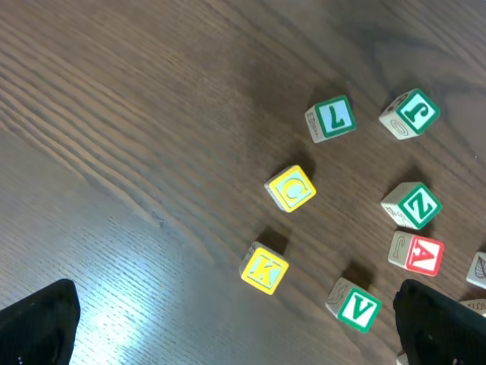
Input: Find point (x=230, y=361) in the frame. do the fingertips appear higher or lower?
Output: In the frame, the fingertips appear higher than point (x=230, y=361).
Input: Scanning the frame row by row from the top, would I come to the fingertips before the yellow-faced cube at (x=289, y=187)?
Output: No.
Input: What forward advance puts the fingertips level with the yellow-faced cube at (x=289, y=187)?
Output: 17.3 cm or so.
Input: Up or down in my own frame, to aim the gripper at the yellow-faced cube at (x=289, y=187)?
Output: The gripper should go down.
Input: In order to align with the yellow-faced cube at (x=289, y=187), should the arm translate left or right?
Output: Right, no doubt.
